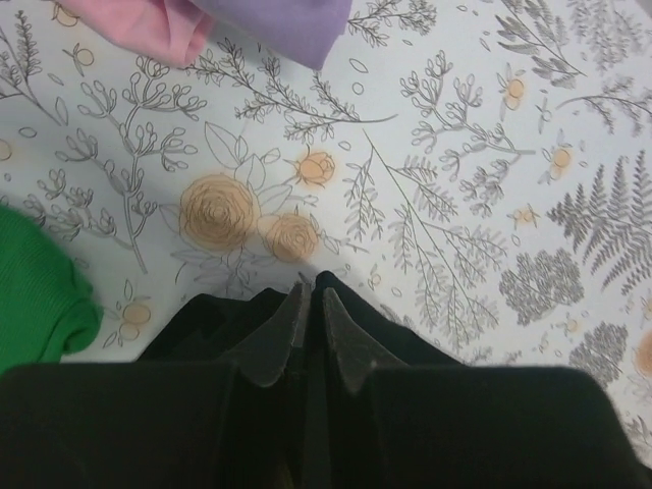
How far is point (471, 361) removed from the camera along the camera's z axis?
0.27 m

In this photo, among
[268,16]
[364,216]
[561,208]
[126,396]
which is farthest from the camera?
[561,208]

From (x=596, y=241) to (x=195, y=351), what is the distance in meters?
0.28

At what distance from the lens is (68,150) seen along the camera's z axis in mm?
179

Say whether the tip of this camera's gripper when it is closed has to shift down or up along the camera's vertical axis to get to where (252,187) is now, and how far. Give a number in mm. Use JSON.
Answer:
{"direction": "up", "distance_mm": 49}

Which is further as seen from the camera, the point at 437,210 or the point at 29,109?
the point at 437,210

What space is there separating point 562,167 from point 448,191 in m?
0.09

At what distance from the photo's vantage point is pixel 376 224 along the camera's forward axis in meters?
0.23

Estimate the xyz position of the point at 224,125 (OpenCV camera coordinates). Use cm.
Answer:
(-4.6, -6.0, 19.6)

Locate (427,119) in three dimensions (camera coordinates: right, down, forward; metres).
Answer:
(0.062, -0.073, 0.225)

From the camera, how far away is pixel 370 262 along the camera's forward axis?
0.23 m

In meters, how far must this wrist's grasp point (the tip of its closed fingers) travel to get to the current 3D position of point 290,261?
0.07

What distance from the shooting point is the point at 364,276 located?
0.23 m

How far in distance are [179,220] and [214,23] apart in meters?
0.09

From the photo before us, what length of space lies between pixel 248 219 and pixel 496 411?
0.608 ft

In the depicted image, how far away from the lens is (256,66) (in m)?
0.20

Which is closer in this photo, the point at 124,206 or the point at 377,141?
the point at 124,206

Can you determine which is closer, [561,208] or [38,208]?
[38,208]

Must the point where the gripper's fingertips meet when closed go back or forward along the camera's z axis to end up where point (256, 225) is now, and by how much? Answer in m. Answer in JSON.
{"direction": "forward", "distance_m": 0.060}

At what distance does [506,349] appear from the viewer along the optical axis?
274 millimetres

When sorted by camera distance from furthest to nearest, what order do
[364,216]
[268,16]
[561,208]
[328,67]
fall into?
[561,208] → [364,216] → [328,67] → [268,16]

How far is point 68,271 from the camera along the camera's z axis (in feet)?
0.55

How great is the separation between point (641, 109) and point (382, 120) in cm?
19.3

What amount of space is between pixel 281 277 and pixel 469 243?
4.71 inches

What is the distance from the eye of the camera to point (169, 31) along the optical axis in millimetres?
168

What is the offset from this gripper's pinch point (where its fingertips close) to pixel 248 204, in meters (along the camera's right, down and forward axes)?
(-0.035, -0.041, 0.057)

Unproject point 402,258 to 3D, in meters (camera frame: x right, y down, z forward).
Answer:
(0.050, 0.006, 0.237)
